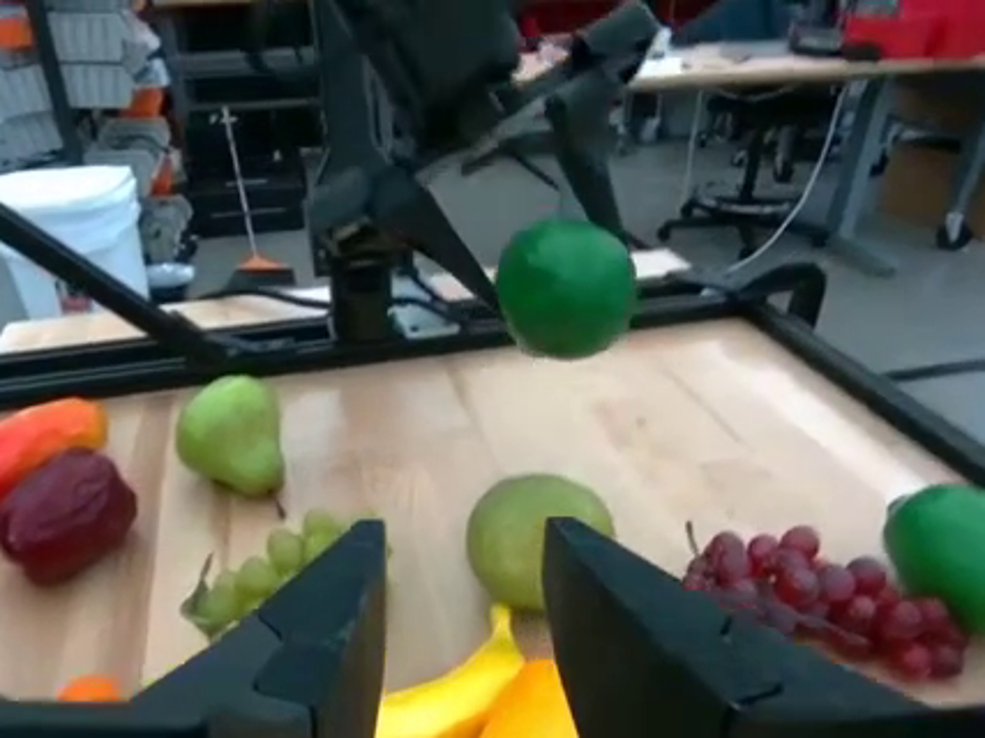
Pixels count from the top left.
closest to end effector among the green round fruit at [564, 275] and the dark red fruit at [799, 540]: green round fruit
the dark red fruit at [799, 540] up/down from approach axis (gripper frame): down: 14.2 cm
